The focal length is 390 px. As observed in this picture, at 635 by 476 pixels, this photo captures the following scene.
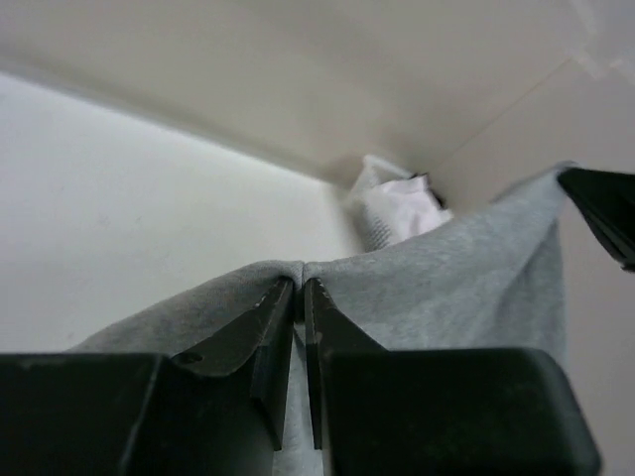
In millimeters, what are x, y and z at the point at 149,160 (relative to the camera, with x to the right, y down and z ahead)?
(-240, -125, 575)

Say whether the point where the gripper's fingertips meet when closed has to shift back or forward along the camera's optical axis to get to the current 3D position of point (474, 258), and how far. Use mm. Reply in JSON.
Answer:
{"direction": "forward", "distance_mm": 81}

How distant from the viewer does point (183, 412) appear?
0.149 ft

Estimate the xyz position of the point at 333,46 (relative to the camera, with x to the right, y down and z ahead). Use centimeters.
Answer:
(3.9, -32.2, 62.7)

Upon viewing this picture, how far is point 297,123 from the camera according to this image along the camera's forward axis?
2.456 feet

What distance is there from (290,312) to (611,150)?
0.815 meters

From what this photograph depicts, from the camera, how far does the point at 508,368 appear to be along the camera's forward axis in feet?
0.108

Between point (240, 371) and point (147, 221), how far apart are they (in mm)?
496

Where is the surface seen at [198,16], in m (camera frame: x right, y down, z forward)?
(-0.155, -0.317, 0.534)

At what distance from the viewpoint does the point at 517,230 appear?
0.256m

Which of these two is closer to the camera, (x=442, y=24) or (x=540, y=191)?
(x=540, y=191)

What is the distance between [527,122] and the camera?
81.4cm

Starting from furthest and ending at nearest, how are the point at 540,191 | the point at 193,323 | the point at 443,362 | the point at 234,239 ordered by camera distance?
1. the point at 234,239
2. the point at 540,191
3. the point at 193,323
4. the point at 443,362

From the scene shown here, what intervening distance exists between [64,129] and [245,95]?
0.284 metres

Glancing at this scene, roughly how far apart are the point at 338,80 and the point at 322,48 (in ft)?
0.243

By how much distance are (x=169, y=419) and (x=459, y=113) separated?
0.919 metres

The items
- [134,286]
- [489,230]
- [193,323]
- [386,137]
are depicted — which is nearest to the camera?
[193,323]

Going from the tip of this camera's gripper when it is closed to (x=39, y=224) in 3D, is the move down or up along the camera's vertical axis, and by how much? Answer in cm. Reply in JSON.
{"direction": "up", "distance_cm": 3.7}

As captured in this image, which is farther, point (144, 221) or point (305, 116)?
point (305, 116)

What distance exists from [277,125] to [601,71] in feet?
2.040

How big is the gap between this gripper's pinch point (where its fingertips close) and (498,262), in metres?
0.159

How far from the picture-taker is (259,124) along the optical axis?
72.6cm

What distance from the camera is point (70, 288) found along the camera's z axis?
0.406 m

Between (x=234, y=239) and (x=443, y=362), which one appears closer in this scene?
(x=443, y=362)

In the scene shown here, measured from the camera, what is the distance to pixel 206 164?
0.651 metres

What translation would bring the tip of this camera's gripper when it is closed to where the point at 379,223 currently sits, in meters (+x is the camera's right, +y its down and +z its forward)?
(0.148, -0.058, 0.652)

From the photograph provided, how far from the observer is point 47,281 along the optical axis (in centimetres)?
39.5
